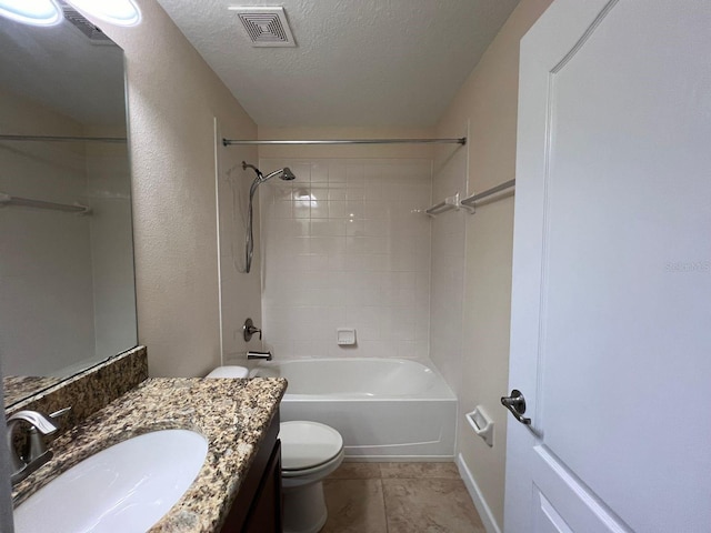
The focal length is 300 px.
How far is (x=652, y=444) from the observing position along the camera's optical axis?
47 centimetres

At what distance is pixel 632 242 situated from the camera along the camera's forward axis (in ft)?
1.67

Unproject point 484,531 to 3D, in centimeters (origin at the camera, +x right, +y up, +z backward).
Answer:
(64, -131, -150)

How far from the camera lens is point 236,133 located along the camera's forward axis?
2.05 metres

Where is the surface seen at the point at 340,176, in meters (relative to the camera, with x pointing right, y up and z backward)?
(-0.13, 0.77, -2.57)

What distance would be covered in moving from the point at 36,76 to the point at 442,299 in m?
2.22

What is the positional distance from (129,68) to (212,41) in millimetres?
565

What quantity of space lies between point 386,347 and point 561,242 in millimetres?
2114

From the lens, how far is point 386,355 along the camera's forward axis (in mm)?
2646

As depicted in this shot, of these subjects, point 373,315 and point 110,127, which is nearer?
point 110,127

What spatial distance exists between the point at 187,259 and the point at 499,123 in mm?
1551

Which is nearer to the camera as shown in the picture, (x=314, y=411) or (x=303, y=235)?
(x=314, y=411)

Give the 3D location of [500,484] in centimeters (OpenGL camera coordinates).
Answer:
(66, -99, -138)

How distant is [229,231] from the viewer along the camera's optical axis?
1.93 meters

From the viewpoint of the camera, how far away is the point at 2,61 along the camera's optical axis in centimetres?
68

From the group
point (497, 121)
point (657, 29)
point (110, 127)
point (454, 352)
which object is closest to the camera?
point (657, 29)

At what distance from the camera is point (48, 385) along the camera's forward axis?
75 centimetres

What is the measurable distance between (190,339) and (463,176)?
173 cm

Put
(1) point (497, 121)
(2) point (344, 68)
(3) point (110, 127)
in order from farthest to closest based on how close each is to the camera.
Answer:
1. (2) point (344, 68)
2. (1) point (497, 121)
3. (3) point (110, 127)

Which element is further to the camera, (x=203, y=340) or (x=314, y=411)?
(x=314, y=411)

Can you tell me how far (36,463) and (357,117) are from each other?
2.38 metres

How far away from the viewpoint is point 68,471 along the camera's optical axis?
652mm

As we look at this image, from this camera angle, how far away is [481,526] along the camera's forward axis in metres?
1.52
